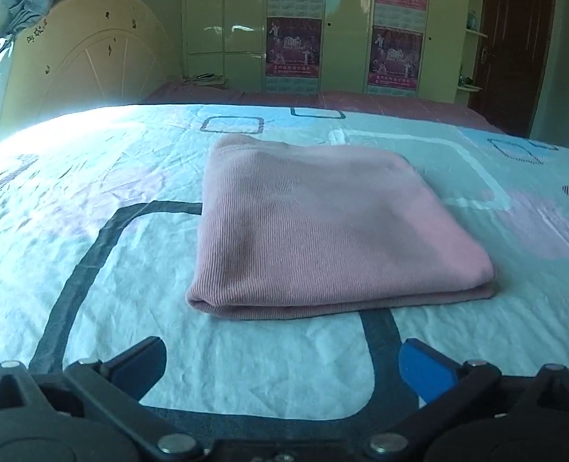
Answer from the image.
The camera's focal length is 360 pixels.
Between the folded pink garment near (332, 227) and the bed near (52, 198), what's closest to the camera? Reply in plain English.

It looks like the folded pink garment is nearer.

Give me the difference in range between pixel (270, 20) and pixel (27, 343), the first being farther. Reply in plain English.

Just about 200 centimetres.

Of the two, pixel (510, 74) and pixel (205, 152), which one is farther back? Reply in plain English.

Pixel (510, 74) is the more distant one.

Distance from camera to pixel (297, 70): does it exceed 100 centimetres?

Yep.

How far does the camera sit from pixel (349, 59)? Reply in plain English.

Looks like 234 centimetres.

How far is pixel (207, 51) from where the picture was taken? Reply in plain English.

Roughly 233 centimetres.

